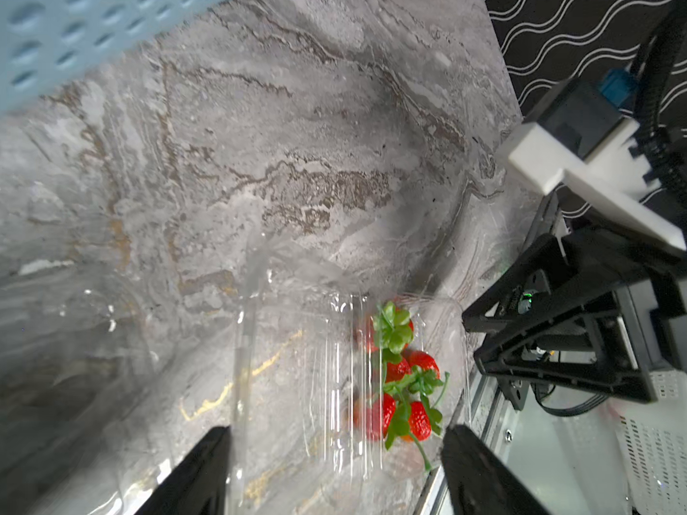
### Should the jaws be shifted right to match up with the small red strawberry at (x=419, y=359)? Reply YES or NO.
YES.

### How far forward of the tool tip is the small red strawberry at (x=419, y=359), along the tool axis in inches?
4.9

